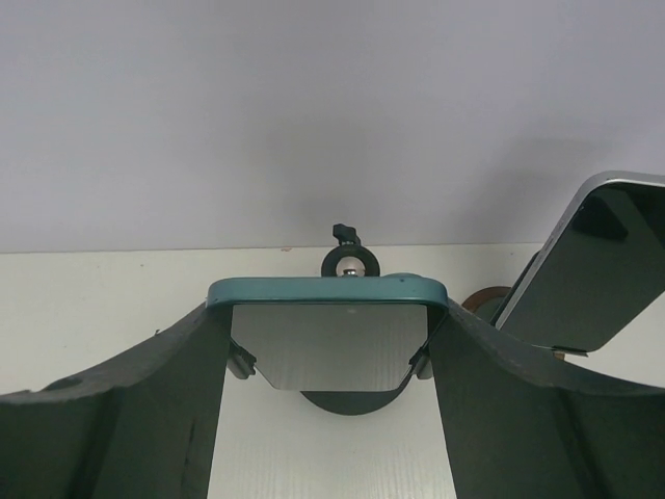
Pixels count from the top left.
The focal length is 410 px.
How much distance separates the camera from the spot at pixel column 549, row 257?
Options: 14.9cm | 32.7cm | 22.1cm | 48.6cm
22.1cm
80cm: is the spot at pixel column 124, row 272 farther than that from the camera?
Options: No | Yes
No
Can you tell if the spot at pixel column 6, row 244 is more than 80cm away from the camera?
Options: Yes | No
No
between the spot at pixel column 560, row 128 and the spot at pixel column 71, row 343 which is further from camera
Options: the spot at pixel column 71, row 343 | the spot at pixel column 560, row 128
the spot at pixel column 71, row 343
